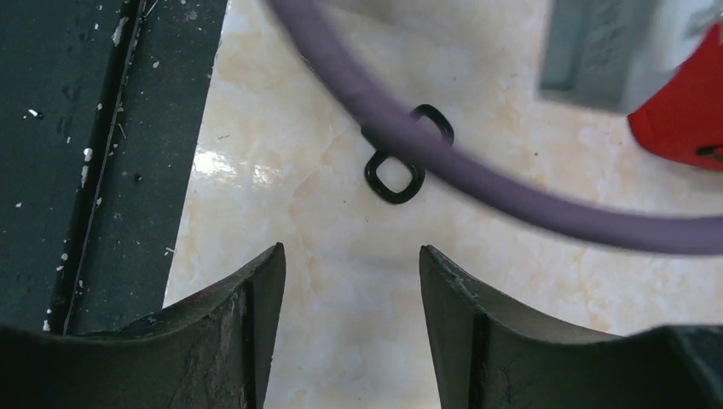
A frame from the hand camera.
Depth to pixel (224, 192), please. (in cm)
18.2
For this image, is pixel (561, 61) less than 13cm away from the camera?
Yes
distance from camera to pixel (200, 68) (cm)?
19.4
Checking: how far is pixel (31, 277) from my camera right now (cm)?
15.4
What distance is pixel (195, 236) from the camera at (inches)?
7.0
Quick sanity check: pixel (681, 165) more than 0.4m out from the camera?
No
